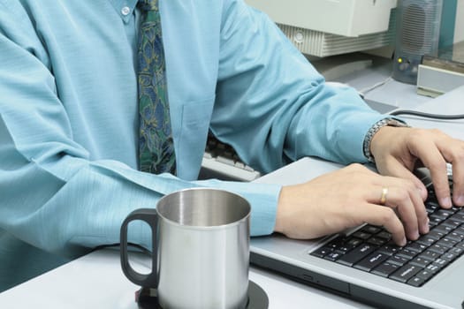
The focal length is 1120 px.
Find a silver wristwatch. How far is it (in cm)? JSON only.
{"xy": [375, 131], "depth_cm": 151.2}
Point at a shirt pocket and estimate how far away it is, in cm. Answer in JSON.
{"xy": [193, 136], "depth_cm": 168.3}
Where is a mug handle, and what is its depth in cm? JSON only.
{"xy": [124, 252], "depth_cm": 111.7}
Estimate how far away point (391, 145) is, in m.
1.455
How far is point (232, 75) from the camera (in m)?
1.692
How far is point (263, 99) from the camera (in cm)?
165.9
